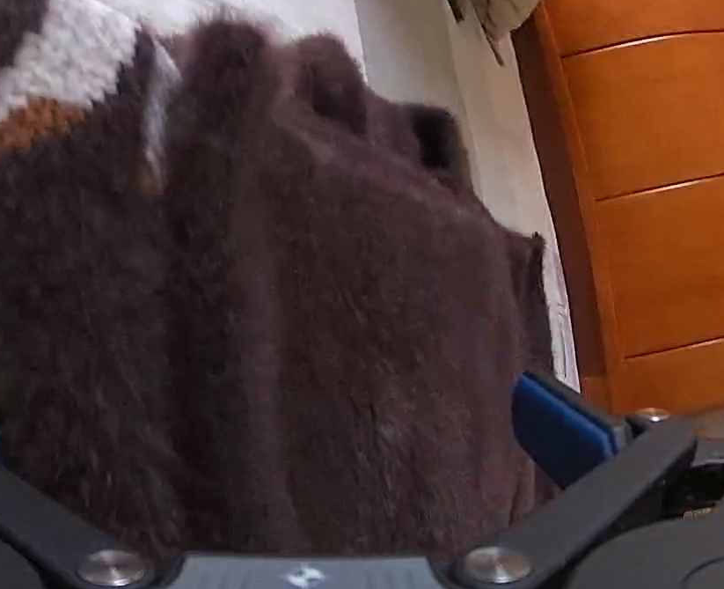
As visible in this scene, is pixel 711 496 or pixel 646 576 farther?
pixel 711 496

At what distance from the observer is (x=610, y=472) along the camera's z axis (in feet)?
0.26

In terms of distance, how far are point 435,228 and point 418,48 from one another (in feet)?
0.88

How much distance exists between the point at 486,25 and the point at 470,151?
31.1cm

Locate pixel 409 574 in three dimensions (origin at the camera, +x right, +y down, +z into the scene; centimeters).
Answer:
(0.5, 2.9, 6.4)

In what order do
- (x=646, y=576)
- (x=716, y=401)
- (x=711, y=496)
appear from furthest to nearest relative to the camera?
(x=716, y=401), (x=711, y=496), (x=646, y=576)

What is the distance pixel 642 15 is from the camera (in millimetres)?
996

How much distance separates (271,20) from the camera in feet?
0.88

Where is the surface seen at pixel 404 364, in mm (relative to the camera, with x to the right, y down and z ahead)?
(14, 24, 223)

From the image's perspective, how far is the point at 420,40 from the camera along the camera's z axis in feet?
1.60

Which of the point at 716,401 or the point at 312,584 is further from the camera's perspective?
the point at 716,401

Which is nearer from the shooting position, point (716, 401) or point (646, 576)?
point (646, 576)

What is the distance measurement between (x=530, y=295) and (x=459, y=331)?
0.750 ft

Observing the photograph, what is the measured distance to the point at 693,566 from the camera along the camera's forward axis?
0.06 m

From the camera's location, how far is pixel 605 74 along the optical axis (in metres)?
1.01

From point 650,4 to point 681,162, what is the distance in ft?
0.95

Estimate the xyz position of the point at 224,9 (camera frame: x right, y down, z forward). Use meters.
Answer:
(-0.052, -0.110, 0.233)

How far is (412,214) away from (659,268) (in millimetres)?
856

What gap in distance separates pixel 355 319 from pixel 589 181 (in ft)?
2.96

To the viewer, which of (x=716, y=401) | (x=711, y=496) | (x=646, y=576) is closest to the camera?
(x=646, y=576)

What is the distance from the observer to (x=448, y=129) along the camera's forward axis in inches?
14.64

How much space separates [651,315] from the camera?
0.97m

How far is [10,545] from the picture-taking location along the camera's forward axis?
66 millimetres
